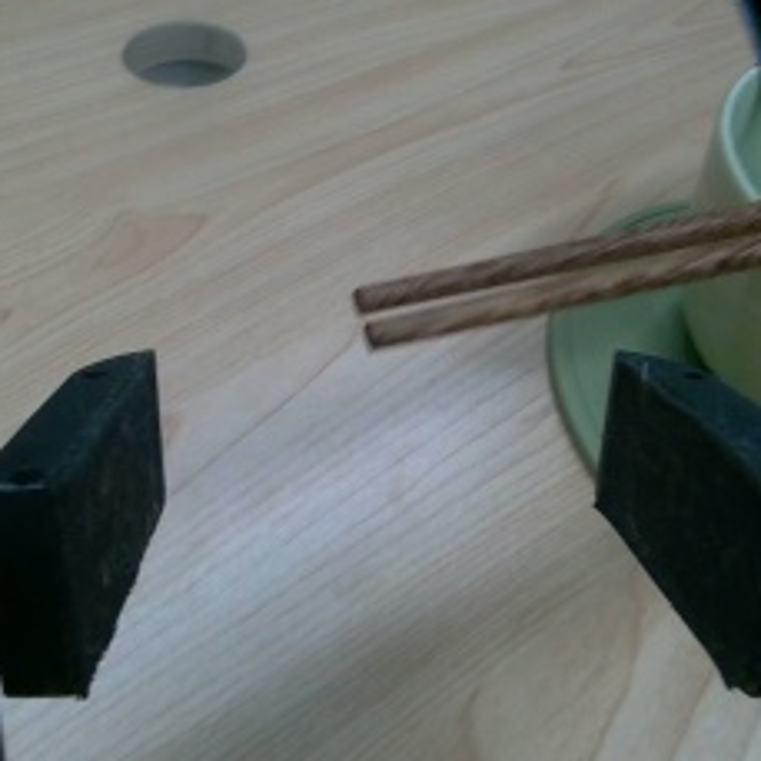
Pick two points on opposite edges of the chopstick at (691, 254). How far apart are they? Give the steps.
Real span ≈ 1.1 cm
Edge pixels: (684, 220), (696, 276)
Span in the image = √((696 − 684)² + (276 − 220)²) = 57 px
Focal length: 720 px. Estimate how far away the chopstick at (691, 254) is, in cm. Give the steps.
Depth = focal length × real span ÷ span in the image = 720 × 1.1 ÷ 57 = 13.9 cm
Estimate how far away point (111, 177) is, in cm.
24.5
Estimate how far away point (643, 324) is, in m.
0.211
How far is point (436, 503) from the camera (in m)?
0.177
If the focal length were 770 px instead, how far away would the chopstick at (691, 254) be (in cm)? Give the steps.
Depth = focal length × real span ÷ span in the image = 770 × 1.1 ÷ 57 = 14.9 cm
